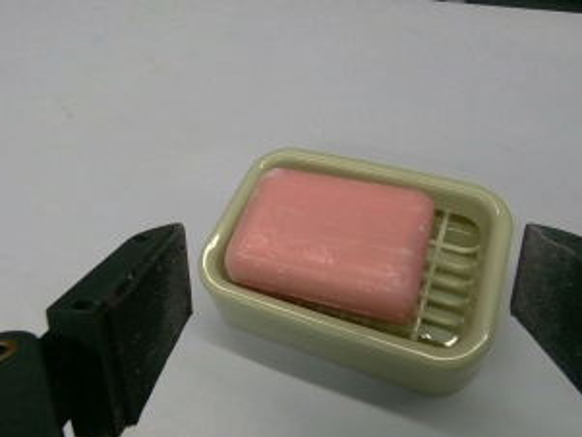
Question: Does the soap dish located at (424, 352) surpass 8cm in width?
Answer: Yes

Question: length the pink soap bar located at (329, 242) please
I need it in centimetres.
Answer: Probably 7.5cm.

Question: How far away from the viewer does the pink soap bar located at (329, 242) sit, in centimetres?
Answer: The depth is 16.1cm.

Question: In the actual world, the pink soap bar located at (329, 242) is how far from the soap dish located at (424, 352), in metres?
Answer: I get 0.052m.

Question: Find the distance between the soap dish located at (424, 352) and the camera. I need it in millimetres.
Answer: 147mm.

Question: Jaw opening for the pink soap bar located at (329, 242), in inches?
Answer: The pink soap bar located at (329, 242): about 2.1in.

